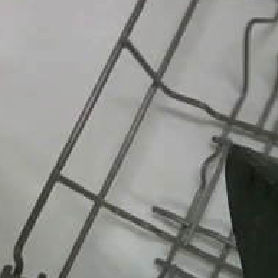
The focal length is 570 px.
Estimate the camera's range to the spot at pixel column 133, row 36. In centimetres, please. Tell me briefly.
Depth: 43.0 cm.
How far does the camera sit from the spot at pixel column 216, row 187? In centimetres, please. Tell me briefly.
It's 36.5 cm away.
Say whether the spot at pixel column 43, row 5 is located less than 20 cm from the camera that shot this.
no
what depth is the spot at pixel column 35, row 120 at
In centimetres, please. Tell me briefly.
Looks like 44.0 cm.
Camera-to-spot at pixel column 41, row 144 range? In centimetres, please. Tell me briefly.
Roughly 43.0 cm from the viewpoint.
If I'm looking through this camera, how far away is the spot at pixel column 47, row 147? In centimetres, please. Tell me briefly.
Somewhere near 42.7 cm.
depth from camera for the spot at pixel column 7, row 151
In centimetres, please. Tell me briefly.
Estimated at 43.9 cm.
